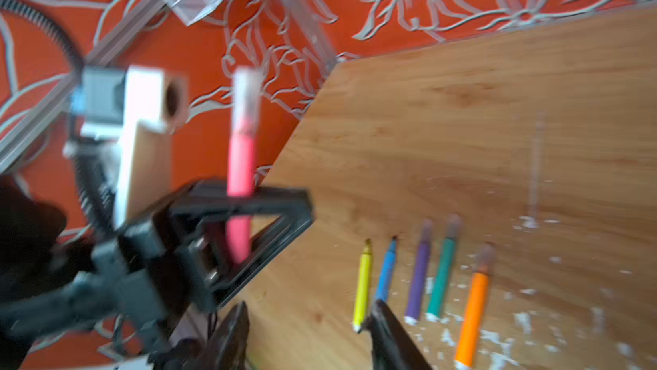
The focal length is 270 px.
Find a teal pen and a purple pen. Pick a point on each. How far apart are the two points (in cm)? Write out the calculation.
Teal pen: pixel (455, 222), depth ≈ 37.5 cm
Purple pen: pixel (423, 252), depth ≈ 37.2 cm
Offset in the image plane ≈ 6.0 cm
Depth offset = 37.5 − 37.2 = 0.3 cm
Straight-line distance = √(offset in the image plane² + depth offset²) = √(6.0² + 0.3²) = 6.0 cm
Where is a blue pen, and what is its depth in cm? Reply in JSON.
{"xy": [388, 265], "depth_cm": 39.2}
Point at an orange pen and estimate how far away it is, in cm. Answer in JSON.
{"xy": [484, 265], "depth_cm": 32.6}
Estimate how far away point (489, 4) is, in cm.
53.4
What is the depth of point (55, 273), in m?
0.164
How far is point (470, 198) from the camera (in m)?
0.386
